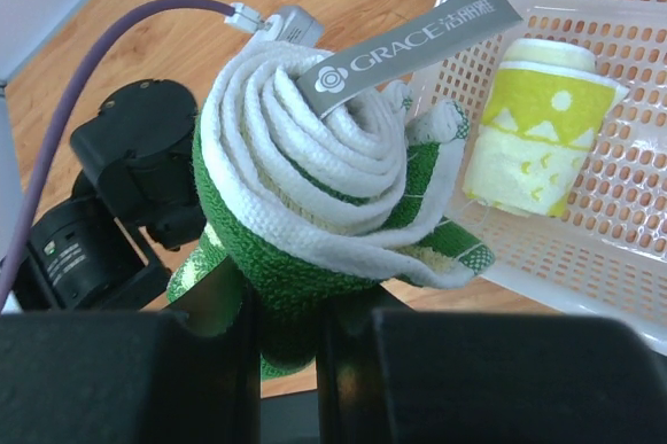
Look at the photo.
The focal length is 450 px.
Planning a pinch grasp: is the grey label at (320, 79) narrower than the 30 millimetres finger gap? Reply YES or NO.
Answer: YES
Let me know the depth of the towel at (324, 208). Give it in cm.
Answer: 8.9 centimetres
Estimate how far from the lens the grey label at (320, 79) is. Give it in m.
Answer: 0.096 metres
